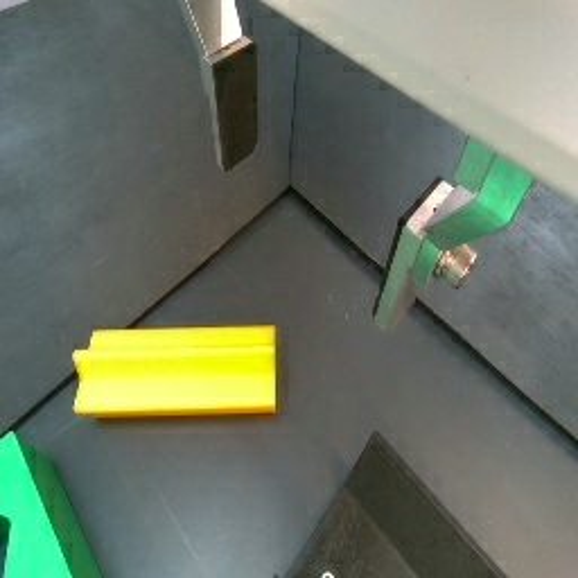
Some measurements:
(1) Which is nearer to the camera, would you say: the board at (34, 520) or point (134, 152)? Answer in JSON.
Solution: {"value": "board at (34, 520)"}
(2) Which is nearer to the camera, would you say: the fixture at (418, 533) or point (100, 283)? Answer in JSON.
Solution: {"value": "fixture at (418, 533)"}
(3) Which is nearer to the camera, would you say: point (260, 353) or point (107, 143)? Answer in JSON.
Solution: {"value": "point (260, 353)"}
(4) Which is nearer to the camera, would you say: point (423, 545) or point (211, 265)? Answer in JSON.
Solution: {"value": "point (423, 545)"}
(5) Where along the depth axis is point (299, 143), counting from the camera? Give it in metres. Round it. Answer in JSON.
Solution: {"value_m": 0.40}
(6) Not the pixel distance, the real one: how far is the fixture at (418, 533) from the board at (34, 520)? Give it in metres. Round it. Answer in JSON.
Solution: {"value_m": 0.24}
